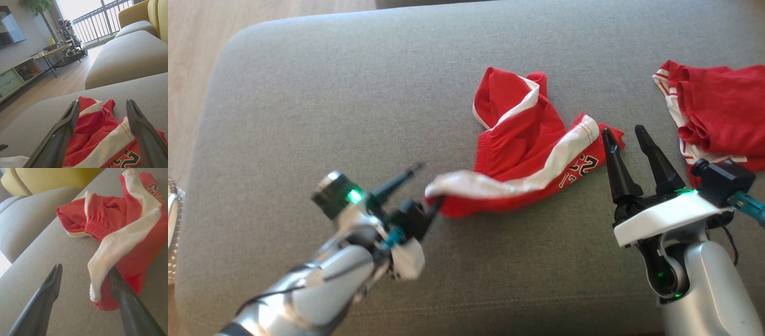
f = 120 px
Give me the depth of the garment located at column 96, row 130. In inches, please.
9.4
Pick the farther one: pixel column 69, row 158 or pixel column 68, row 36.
pixel column 68, row 36
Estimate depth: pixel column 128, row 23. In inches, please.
91.0
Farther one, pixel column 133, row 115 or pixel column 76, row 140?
pixel column 76, row 140
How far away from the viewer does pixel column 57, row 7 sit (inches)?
125.0
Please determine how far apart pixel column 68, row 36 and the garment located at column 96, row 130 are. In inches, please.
110.4
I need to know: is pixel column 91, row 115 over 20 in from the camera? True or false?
False.
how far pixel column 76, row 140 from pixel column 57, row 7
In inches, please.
145.9
